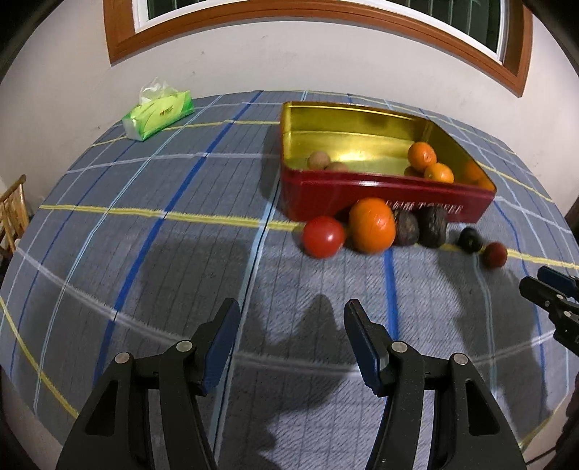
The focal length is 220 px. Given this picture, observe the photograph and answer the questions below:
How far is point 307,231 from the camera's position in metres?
0.156

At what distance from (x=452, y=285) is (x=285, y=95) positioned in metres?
0.487

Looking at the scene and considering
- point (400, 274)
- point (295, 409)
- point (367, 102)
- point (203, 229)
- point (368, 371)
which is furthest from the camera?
point (367, 102)

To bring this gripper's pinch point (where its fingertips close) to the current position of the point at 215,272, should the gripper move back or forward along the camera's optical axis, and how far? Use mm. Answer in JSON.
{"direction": "forward", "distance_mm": 29}

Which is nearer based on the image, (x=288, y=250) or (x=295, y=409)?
(x=295, y=409)

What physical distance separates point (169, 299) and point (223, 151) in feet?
0.661

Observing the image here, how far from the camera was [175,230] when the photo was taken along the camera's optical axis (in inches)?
7.23

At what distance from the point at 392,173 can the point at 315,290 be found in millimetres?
179

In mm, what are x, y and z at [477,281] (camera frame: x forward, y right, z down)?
(151, 173, 34)

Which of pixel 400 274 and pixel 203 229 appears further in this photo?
pixel 203 229

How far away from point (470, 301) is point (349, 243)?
0.402ft

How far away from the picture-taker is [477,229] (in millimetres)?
190

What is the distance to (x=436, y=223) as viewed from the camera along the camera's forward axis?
0.507 ft

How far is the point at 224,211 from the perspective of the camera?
19.7 cm

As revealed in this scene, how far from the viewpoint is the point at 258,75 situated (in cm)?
51.6

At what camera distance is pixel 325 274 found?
15.9 centimetres

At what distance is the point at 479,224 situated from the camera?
0.194 meters

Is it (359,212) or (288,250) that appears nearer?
(359,212)

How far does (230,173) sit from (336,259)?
0.500ft

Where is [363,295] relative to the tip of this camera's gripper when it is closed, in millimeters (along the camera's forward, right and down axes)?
(18, 51, 1)

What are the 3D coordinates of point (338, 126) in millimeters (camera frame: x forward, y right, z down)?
(284, 68, -170)

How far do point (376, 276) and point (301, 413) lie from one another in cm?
10.9

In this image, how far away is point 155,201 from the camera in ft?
0.685

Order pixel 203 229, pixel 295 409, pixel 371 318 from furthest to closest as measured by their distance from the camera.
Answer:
1. pixel 203 229
2. pixel 371 318
3. pixel 295 409

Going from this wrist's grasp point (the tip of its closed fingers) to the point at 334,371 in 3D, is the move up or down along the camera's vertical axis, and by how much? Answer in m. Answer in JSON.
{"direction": "down", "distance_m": 0.043}

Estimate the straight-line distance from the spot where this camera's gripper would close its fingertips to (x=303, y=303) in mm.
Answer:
18

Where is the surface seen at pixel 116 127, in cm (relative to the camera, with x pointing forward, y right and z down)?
(41.3, -49.1, -33.0)
